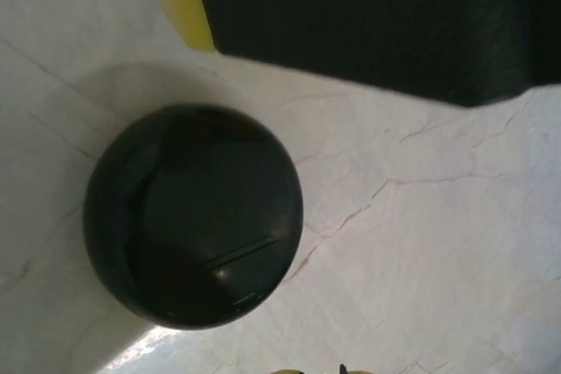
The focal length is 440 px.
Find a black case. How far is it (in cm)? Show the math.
Pixel: (194, 214)
Endpoints: (193, 104), (193, 329)
Apparent size = 329 - 104 = 225 px
Physical size ~ 4.6 cm
Distance = focal length * physical size / apparent size = 440 * 4.6 / 225 = 9.0 cm
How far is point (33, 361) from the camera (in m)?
0.088
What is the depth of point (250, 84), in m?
0.112
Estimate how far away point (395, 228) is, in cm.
16.4
